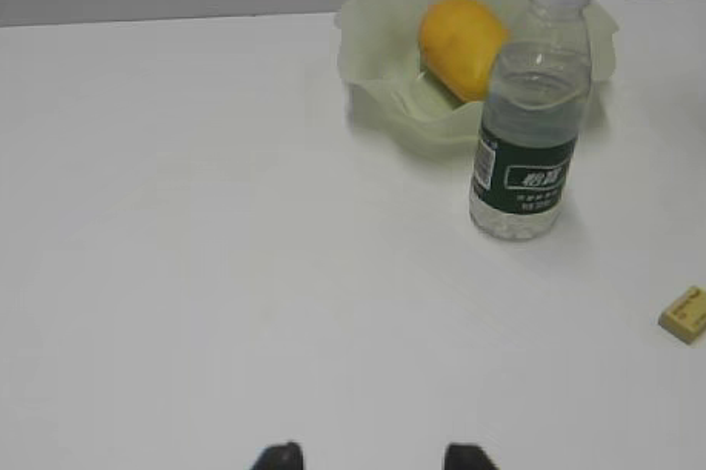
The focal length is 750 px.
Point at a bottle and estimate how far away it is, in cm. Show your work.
Position in the image: (543, 69)
Edge pixels: (489, 84), (585, 105)
Size in pixels = √((585 − 489)² + (105 − 84)²) = 98 px
True size ≈ 5.5 cm
Depth = focal length × true size / size in pixels = 750 × 5.5 / 98 = 42.1 cm
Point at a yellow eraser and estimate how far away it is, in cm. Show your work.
Position in the image: (697, 309)
Edge pixels: (676, 299), (705, 327)
Size in pixels = √((705 − 676)² + (327 − 299)²) = 40 px
True size ≈ 2.2 cm
Depth = focal length × true size / size in pixels = 750 × 2.2 / 40 = 41.3 cm
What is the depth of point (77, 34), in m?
0.665
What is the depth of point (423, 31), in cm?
59.0
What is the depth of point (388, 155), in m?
0.552
